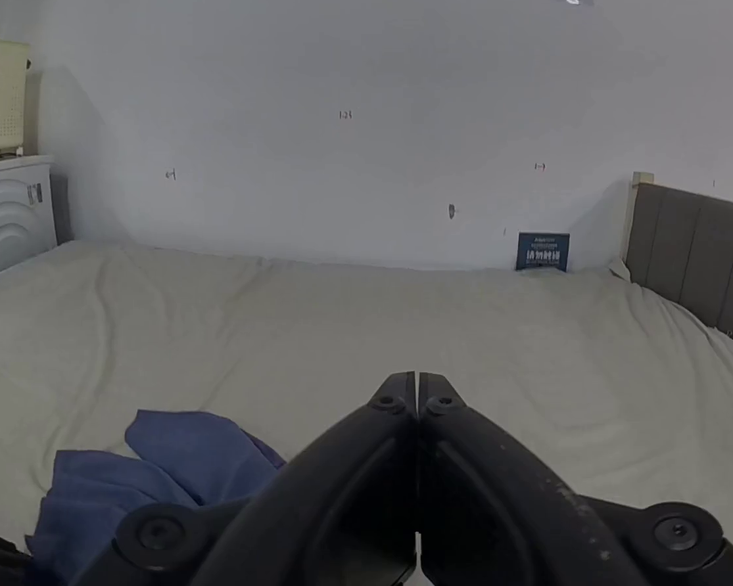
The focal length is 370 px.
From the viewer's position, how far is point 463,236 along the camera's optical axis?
3.659ft

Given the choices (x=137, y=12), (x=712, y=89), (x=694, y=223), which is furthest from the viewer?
(x=137, y=12)

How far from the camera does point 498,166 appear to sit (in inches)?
40.14

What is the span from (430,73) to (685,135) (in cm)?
92.6

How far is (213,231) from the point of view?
4.016 feet

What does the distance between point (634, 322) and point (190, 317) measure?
947 mm

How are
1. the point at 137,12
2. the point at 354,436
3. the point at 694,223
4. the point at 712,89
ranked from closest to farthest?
1. the point at 354,436
2. the point at 694,223
3. the point at 712,89
4. the point at 137,12

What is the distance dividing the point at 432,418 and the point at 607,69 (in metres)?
1.268

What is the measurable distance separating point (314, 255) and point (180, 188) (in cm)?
54.2

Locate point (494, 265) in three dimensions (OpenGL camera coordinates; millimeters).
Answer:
(404, 80, -1138)

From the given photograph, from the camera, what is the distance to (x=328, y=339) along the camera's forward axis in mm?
712

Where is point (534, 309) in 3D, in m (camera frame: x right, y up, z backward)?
(0.385, -0.050, -0.808)

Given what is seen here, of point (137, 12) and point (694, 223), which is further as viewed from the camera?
point (137, 12)

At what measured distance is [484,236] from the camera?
1107 mm

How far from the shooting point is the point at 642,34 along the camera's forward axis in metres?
0.767

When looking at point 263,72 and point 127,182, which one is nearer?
point 263,72

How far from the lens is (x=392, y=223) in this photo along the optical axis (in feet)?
3.701

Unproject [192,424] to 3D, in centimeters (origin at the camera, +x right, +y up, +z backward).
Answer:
(-23.6, -18.5, -46.3)

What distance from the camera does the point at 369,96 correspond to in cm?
99.3

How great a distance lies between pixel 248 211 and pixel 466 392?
3.034ft

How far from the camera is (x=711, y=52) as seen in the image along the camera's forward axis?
0.720 meters

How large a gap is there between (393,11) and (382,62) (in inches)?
6.57
